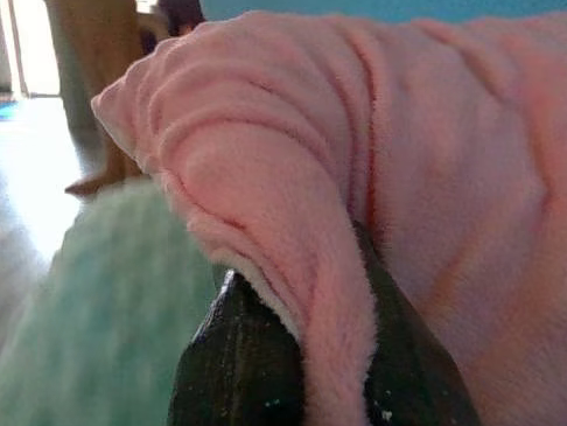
In the real scene, point column 501, row 51 and point column 421, row 302 are separated by 7.9 centimetres, point to point.
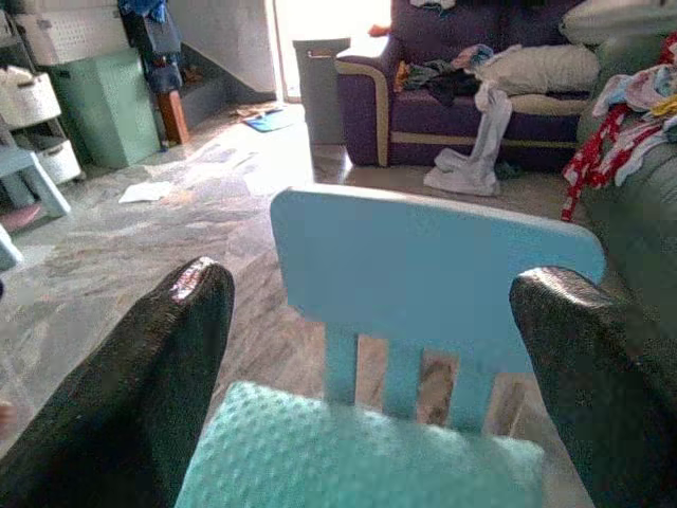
In the real scene, point column 588, row 297 and point column 467, row 385 are separated by 49.7 centimetres, point to point.
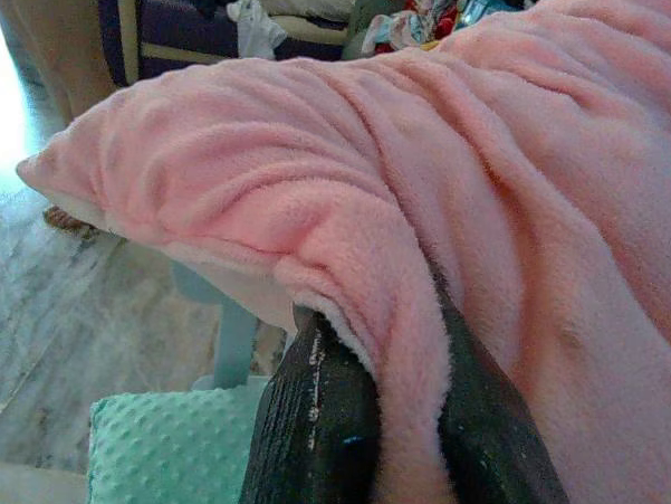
In the real scene, point column 163, row 418 and point column 192, row 319 are separated by 56.5 centimetres, point to point.
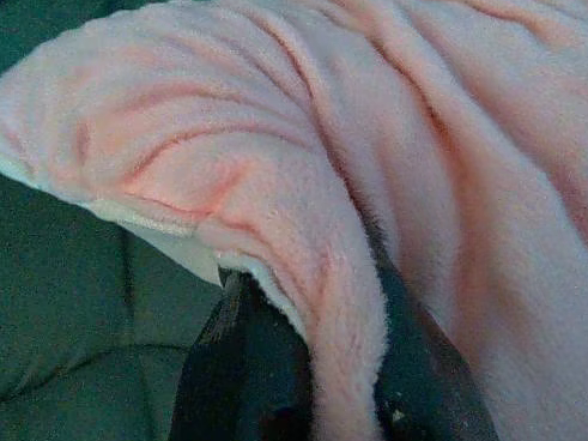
In the real scene, point column 345, row 34 and point column 157, row 106 are separated by 5.2 centimetres, point to point.
